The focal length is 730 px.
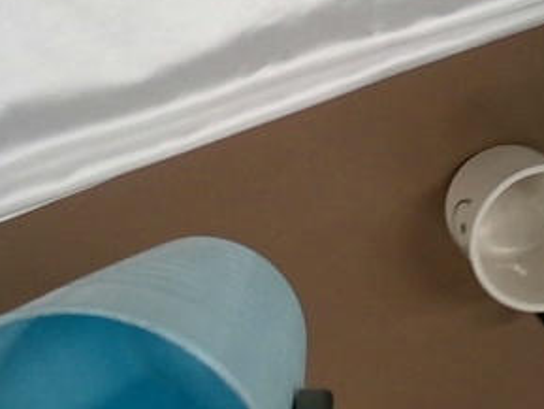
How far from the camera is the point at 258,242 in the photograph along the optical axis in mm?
521

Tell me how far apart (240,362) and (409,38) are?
377mm

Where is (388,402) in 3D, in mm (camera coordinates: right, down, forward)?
(90, 151, 558)

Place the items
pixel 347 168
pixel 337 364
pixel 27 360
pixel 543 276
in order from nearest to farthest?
pixel 27 360 → pixel 543 276 → pixel 347 168 → pixel 337 364

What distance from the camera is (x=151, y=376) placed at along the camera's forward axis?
0.205 meters

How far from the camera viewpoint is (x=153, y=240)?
520 millimetres

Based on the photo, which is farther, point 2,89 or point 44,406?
point 2,89

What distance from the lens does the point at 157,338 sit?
0.208 meters

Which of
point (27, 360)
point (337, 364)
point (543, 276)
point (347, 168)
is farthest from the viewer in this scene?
point (337, 364)

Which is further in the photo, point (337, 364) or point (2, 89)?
point (337, 364)

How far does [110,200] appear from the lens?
1.682 feet

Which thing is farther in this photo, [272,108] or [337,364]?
[337,364]

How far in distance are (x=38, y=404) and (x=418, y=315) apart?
0.404 meters

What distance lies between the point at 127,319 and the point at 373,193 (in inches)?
15.71

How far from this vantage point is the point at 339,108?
0.496m

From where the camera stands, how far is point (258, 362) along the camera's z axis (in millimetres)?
140

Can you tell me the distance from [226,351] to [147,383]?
80 millimetres

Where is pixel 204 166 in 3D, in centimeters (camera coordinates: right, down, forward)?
(-4.6, -2.6, 50.6)

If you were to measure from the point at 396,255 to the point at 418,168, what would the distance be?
6.6 centimetres

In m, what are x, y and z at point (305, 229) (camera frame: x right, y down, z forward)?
(0.025, 0.017, 0.519)

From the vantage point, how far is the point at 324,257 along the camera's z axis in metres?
0.525

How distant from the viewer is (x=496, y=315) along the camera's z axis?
21.23 inches

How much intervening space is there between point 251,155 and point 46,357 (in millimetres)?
339
